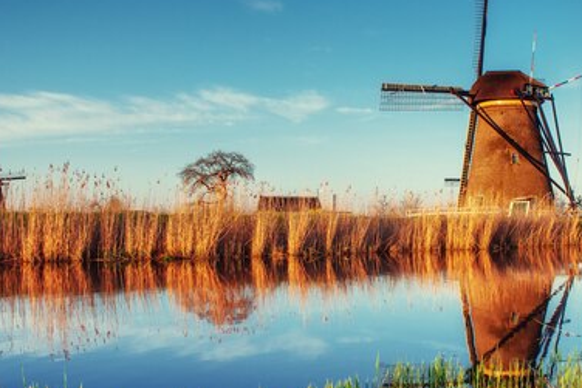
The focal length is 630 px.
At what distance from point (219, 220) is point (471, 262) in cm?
729

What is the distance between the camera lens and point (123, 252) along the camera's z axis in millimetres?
16305

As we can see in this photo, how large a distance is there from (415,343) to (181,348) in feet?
8.84

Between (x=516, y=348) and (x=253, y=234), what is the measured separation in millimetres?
11484

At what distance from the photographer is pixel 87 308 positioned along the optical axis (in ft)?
30.8

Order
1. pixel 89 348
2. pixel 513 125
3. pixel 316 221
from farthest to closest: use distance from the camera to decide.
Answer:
pixel 513 125 > pixel 316 221 > pixel 89 348

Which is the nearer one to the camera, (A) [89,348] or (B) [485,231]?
(A) [89,348]

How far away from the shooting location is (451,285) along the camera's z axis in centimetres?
1263

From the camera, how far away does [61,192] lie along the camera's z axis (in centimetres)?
1524

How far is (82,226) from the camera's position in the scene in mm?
15739

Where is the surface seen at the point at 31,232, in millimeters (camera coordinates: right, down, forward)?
(-5981, 915, 14850)

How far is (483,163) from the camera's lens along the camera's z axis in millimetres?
28373

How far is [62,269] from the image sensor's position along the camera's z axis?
14506 millimetres

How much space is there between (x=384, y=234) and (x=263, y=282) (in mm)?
8866

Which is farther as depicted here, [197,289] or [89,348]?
[197,289]

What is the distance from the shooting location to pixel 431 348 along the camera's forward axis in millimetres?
6992

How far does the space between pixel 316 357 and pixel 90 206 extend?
1072 centimetres

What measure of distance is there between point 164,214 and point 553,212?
15.7m

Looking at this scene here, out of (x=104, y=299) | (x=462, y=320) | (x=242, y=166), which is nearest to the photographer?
(x=462, y=320)

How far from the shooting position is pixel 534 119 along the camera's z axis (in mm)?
27595

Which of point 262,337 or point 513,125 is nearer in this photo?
point 262,337

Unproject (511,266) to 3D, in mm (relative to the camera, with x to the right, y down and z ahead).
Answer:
(5958, 1963, 16642)

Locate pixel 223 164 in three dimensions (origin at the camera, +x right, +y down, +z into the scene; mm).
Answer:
(-5589, -2399, 53316)
